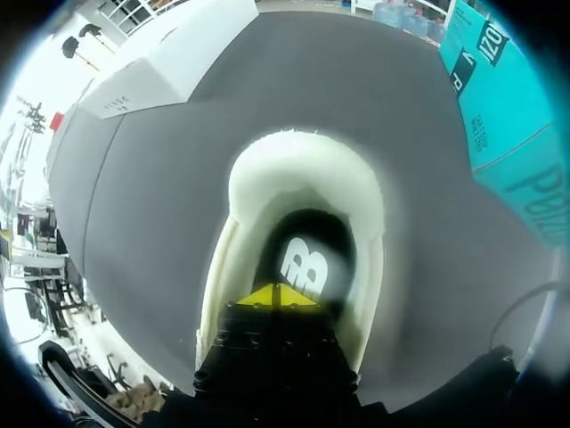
The insole at x=301, y=259 appears at a camera distance of 108 mm.
The point at x=196, y=214 appears at a camera distance of 176 mm.
The point at x=406, y=148 appears at a camera distance of 144 mm.
The point at x=192, y=203 appears at a camera distance of 178 mm.
The point at x=329, y=125 appears at a camera distance of 162 mm.
The point at x=400, y=297 appears at a camera distance of 130 mm.
Of the point at x=253, y=94 and the point at x=386, y=193, the one with the larger depth is the point at x=253, y=94.
